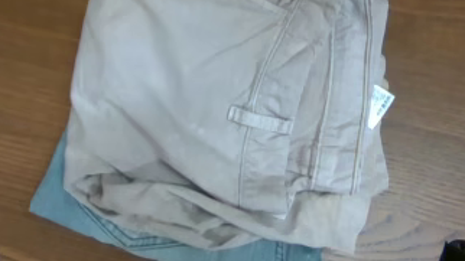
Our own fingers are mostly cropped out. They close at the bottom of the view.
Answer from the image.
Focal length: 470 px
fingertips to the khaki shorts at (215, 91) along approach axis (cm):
28.9
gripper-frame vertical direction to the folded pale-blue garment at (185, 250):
down
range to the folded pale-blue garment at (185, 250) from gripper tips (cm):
32.0
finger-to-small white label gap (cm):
35.7
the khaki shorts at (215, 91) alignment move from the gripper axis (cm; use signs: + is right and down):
(-0.2, 10.3)
